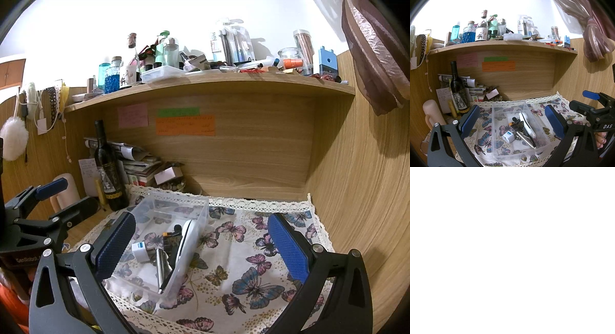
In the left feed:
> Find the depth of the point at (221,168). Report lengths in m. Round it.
Approximately 0.52 meters
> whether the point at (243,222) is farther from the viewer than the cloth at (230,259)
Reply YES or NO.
YES
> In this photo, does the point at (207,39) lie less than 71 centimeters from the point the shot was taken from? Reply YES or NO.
YES
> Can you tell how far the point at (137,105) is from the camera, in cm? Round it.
Approximately 51 centimeters
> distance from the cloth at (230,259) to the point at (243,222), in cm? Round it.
Approximately 13 centimeters
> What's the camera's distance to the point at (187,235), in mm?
Approximately 316 millimeters
